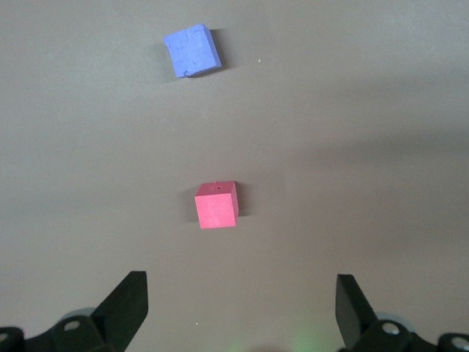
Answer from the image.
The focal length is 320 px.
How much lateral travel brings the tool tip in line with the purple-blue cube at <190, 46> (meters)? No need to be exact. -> Left by 0.09 metres.
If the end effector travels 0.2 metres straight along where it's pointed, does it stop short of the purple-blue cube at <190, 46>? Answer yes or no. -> Yes.
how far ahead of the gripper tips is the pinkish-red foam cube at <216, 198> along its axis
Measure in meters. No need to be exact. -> Approximately 0.35 metres.
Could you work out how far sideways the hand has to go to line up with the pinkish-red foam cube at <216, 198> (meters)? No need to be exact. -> Left by 0.06 metres.
